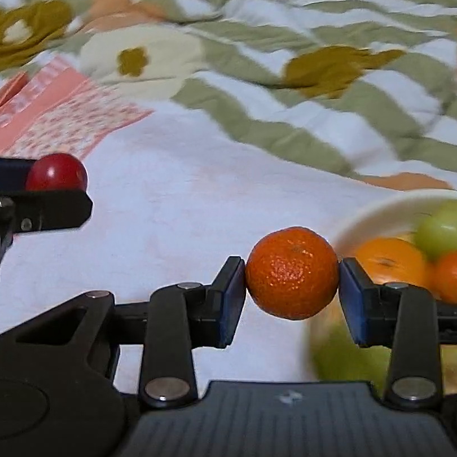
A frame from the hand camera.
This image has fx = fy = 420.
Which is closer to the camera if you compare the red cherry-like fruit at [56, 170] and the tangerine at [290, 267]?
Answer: The tangerine is closest.
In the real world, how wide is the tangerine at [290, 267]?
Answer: About 1.2 inches.
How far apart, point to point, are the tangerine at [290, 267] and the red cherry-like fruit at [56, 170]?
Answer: Around 4.7 inches, point to point.
